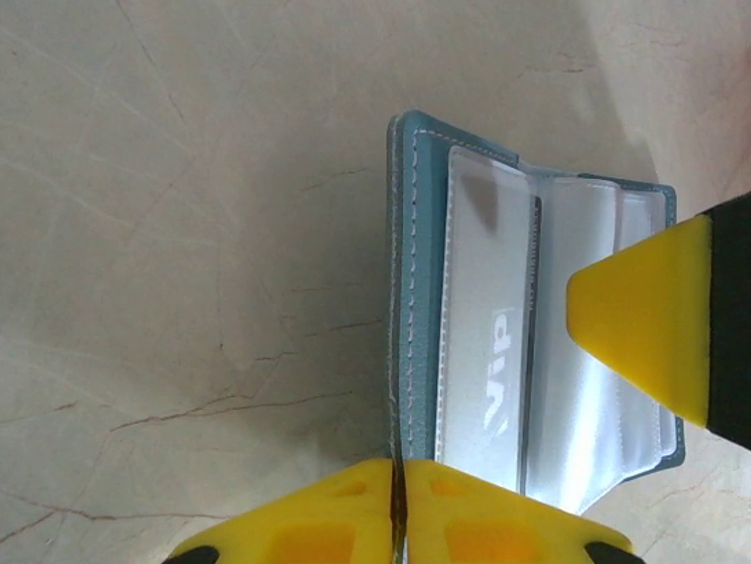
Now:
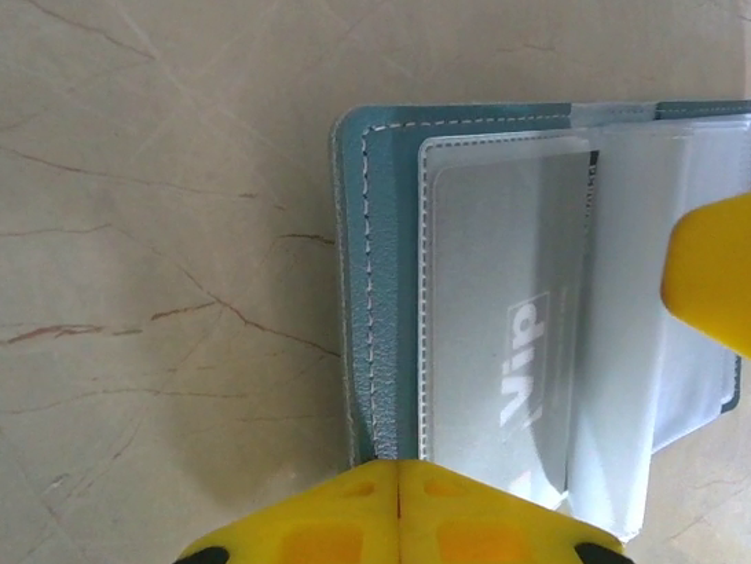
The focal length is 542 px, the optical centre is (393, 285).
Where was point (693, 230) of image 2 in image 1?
moved
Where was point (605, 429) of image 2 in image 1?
hidden
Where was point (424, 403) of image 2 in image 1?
moved
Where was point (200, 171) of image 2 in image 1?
[7, 402]
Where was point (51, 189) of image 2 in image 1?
out of view
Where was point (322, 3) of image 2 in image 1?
[100, 214]
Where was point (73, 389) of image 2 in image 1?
out of view
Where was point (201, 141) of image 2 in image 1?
[1, 375]
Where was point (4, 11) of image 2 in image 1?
out of view
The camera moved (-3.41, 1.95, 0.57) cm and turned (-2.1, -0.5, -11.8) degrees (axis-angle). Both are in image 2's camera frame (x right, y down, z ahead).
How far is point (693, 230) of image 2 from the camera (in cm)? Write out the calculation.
Match in image 1: it moved, so can't triangulate
Depth by eye ~ 7.3 cm
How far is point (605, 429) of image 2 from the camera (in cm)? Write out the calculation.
Match in image 1: hidden, so can't triangulate
Depth by eye ~ 13.0 cm
